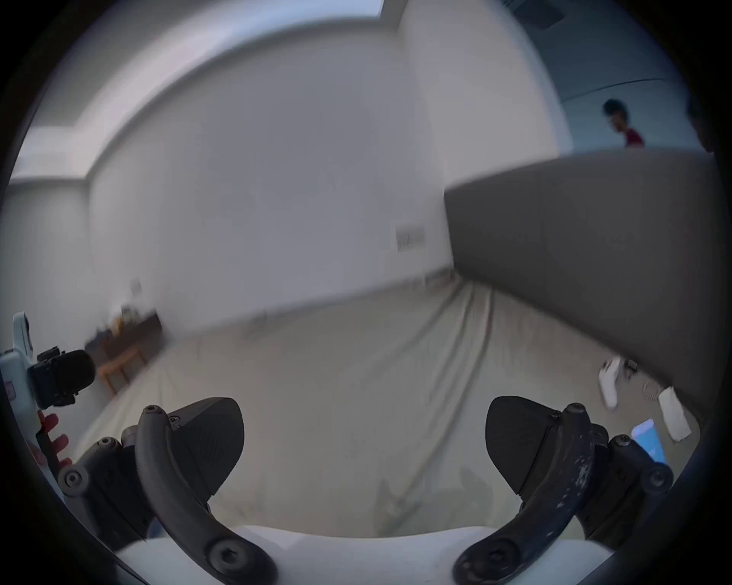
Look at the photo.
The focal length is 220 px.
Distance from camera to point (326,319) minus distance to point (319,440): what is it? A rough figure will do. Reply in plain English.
Close to 62 cm.
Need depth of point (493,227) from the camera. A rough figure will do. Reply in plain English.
Approximately 77 cm.
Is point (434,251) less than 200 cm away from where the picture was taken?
yes
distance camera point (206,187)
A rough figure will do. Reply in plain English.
About 102 cm from the camera.
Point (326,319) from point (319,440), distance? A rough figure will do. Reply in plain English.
Looks like 65 cm.
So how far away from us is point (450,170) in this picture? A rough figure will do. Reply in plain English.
Maybe 106 cm.
